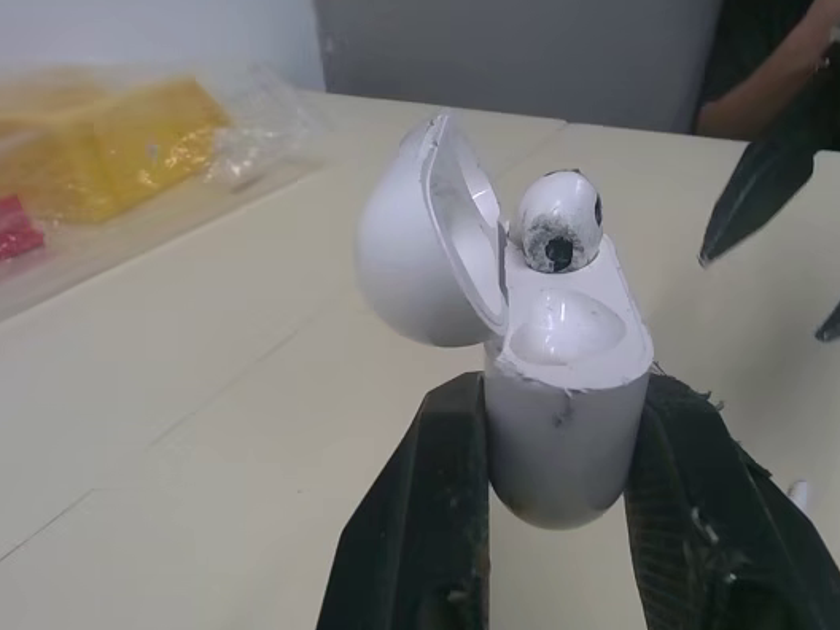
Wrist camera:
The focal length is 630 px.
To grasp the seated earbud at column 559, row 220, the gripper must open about 1.2 centimetres.
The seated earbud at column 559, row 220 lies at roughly 8.4 centimetres from the camera.
